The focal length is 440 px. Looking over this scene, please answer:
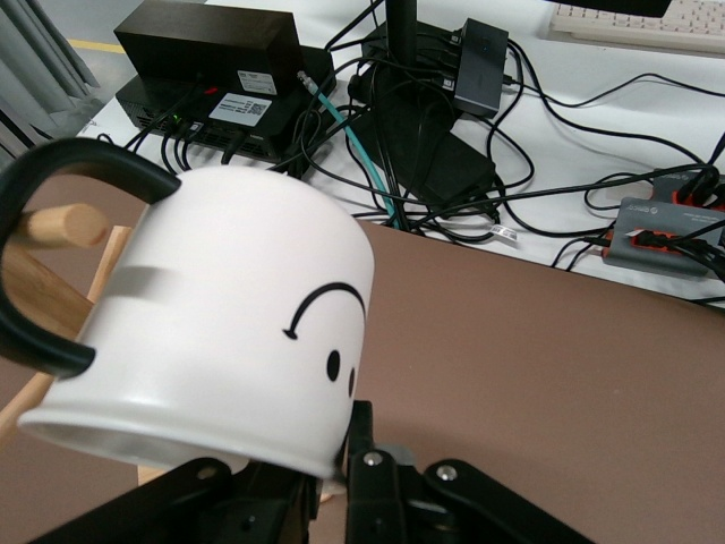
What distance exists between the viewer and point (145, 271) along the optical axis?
0.114 metres

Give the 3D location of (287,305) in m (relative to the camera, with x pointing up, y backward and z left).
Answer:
(-0.008, -0.117, 0.021)

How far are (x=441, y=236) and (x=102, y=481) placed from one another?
40.7 centimetres

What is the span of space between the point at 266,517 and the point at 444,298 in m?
0.372

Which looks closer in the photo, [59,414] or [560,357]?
[59,414]

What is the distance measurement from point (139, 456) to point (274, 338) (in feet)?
0.263

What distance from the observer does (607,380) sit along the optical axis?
39.0cm

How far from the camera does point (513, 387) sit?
0.395 m

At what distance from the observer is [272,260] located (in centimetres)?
12.0

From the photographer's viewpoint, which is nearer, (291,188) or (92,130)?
(291,188)

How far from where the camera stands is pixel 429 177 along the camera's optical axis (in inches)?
19.83

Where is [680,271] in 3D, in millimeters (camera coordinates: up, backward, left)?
(5, -433, -312)

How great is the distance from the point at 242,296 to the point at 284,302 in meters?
0.011

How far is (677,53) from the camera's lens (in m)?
0.616

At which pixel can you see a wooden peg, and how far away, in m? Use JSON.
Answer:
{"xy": [66, 227], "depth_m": 0.098}

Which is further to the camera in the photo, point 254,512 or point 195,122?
point 195,122

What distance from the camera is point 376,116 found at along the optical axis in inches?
20.51

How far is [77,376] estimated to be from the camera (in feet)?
0.330
